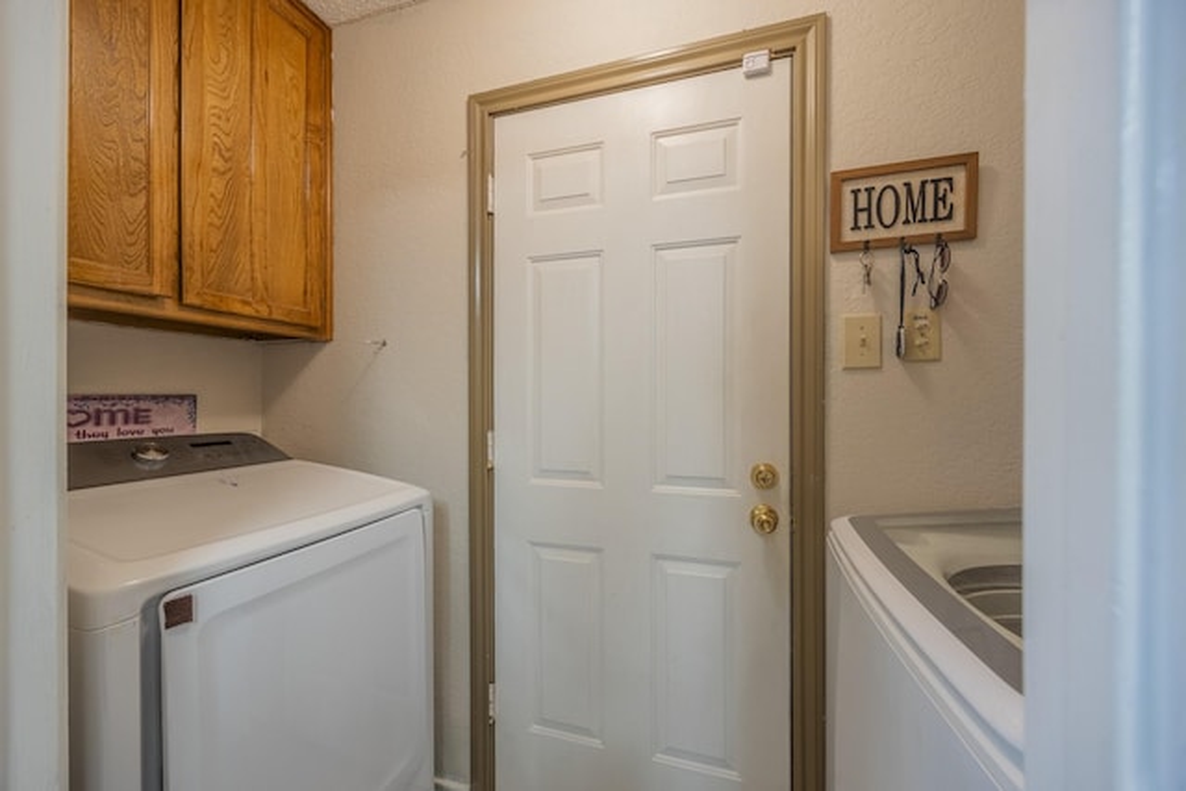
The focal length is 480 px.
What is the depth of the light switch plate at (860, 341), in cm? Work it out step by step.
Endpoints: (862, 313), (862, 370)
True size ≈ 13.2 cm
Size in the image = 370 − 313 = 57 px
Distance from the camera = focal length × true size / size in the image = 480 × 13.2 / 57 = 111.2 cm
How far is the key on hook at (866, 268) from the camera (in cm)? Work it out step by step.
Endpoints: (863, 242), (870, 288)
True size ≈ 10.8 cm
Size in the image = √((870 − 863)² + (288 − 242)²) = 47 px
Distance from the camera = focal length × true size / size in the image = 480 × 10.8 / 47 = 110.3 cm
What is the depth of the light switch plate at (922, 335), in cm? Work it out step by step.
Endpoints: (922, 308), (922, 362)
True size ≈ 12.1 cm
Size in the image = 362 − 308 = 54 px
Distance from the camera = focal length × true size / size in the image = 480 × 12.1 / 54 = 107.6 cm
